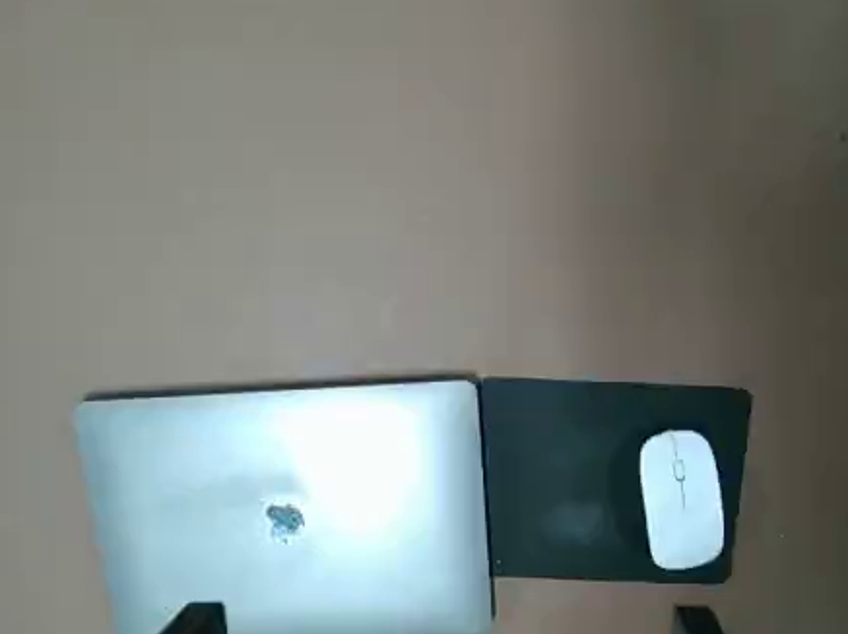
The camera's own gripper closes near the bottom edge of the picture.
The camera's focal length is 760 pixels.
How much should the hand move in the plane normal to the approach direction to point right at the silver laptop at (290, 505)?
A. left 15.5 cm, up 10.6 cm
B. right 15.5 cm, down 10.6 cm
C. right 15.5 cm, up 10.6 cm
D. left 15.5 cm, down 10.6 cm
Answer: D.
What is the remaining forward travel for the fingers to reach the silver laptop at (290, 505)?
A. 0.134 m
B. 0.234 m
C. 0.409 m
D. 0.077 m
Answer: C.
